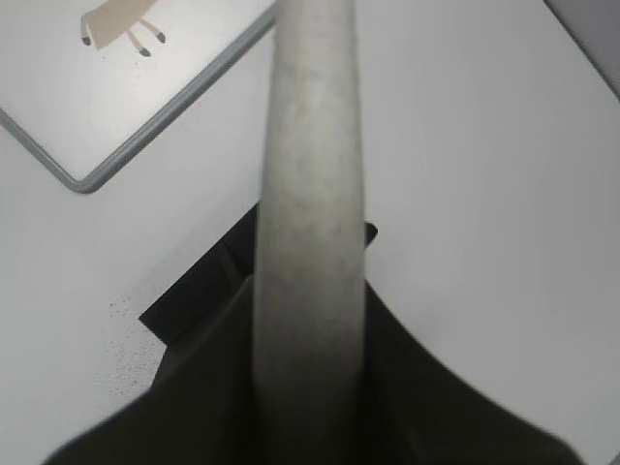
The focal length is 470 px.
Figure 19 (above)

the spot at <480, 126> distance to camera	381 millimeters
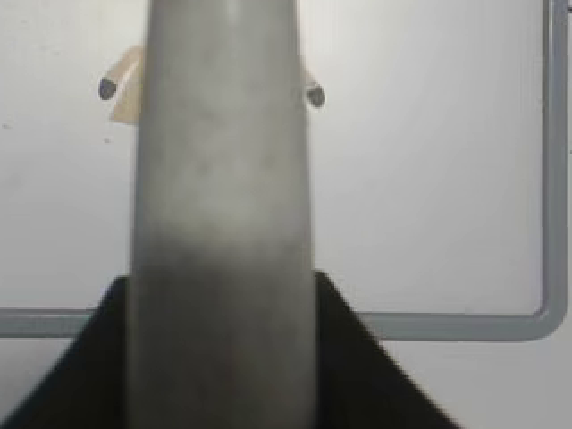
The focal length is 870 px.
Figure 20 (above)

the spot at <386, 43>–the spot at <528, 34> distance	43 millimeters
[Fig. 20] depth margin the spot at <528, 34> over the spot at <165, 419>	187 millimeters
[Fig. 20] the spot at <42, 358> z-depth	262 millimeters
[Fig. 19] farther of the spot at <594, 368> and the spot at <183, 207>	The spot at <594, 368>
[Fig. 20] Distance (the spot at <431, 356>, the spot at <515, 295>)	31 millimeters
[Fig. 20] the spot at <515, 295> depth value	272 millimeters
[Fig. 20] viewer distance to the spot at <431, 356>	275 millimeters
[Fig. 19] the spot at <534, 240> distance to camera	396 millimeters
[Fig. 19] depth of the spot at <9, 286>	339 millimeters
